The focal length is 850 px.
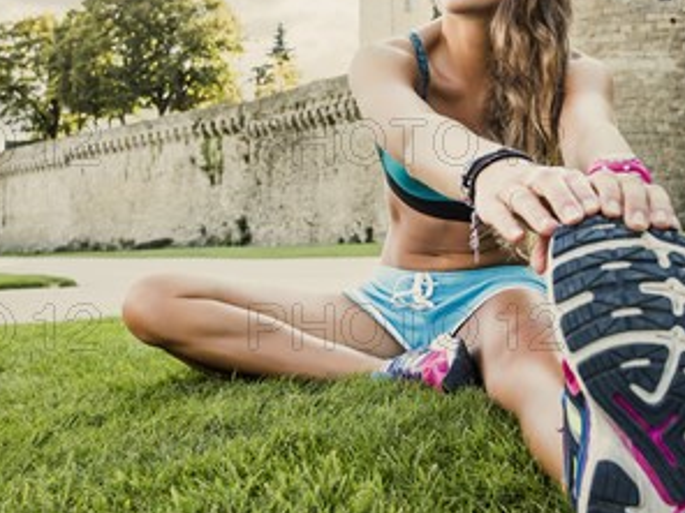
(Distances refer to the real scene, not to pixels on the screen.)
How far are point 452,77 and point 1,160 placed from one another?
148ft

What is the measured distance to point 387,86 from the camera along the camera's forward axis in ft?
6.76

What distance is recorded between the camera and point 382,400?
237 cm

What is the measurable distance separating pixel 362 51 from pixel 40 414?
1.35 m

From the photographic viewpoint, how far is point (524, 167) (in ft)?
4.40

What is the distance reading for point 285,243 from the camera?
29.0 m

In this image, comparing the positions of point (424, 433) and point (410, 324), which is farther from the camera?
point (410, 324)

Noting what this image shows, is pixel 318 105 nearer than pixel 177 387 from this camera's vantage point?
No

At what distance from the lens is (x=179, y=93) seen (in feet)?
129

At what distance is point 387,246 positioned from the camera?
293cm

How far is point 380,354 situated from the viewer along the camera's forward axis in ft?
9.52

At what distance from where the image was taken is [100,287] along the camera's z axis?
970 centimetres

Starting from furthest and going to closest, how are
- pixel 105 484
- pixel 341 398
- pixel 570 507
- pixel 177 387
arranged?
pixel 177 387, pixel 341 398, pixel 105 484, pixel 570 507

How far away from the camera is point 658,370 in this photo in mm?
1095

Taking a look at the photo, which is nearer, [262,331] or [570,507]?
[570,507]

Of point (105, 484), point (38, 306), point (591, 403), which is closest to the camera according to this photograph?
point (591, 403)

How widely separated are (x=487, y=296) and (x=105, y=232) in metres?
35.8

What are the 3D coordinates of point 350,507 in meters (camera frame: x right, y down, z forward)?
(0.02, 0.43, 1.52)

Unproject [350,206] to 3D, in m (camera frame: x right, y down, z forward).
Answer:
(0.30, -1.54, 26.35)

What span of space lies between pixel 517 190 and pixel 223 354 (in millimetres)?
1743

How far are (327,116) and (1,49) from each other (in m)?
23.8

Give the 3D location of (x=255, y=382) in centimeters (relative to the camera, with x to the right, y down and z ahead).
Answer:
(-26, 40, 282)

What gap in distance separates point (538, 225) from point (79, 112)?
41269 mm
